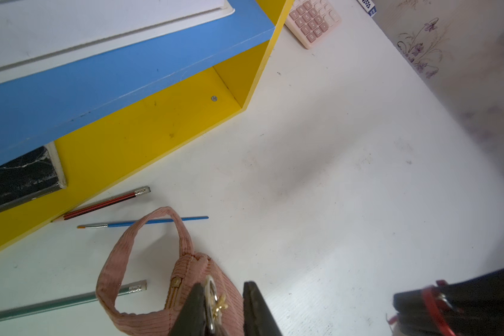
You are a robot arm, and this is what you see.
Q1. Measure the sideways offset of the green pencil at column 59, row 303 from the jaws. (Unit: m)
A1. Left: 0.188 m

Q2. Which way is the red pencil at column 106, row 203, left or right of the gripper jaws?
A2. Left

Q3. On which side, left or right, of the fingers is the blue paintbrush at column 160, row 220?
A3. Left

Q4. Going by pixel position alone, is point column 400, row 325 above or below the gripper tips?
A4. Below

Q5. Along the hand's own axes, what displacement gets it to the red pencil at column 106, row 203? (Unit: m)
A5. Left: 0.152 m, then down: 0.057 m, then forward: 0.154 m

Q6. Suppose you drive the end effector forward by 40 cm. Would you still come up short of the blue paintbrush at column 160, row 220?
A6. No

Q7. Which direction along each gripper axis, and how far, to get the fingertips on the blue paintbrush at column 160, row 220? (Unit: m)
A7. Left: 0.086 m, then down: 0.082 m, then forward: 0.153 m

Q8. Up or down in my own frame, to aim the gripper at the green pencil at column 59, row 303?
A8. Down

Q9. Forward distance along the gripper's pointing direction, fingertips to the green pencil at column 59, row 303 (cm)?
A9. Around 8.1 cm

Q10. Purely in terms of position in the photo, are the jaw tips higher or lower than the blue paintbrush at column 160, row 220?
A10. Lower

